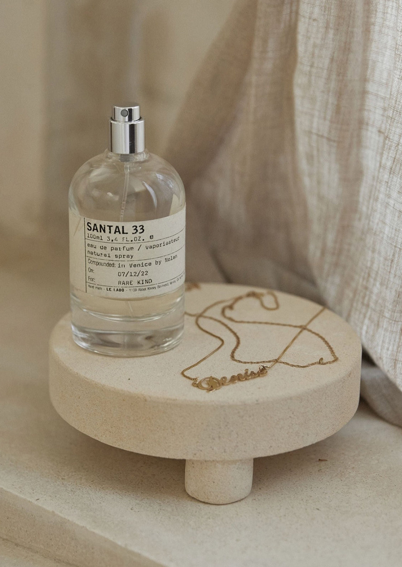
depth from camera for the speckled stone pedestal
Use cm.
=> roughly 57.5 cm
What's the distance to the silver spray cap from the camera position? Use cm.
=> roughly 57.9 cm
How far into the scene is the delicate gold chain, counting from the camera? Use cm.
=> roughly 60.6 cm
